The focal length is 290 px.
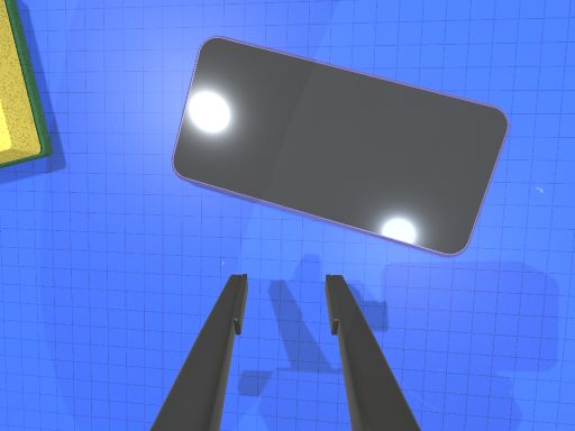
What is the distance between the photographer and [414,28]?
0.139m

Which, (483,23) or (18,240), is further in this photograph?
(18,240)

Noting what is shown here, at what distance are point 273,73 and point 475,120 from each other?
0.095 m

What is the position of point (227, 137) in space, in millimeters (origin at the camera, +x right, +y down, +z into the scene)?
(-29, -38, 142)

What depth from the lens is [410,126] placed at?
13.4 centimetres

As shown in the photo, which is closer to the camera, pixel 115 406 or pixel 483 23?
pixel 483 23

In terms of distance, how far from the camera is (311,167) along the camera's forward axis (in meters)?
0.139

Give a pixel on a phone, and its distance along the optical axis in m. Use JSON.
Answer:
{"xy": [339, 145], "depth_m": 0.138}

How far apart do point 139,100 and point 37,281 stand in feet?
0.389

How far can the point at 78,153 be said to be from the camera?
0.159 metres

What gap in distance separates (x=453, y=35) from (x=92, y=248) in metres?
0.215

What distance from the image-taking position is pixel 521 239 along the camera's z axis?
140mm

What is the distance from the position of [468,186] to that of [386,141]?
1.68 inches

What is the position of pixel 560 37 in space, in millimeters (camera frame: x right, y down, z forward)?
(126, -82, 133)

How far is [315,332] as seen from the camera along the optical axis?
15.3cm

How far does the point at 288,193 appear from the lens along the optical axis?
14.1 centimetres

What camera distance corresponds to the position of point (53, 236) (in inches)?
6.42
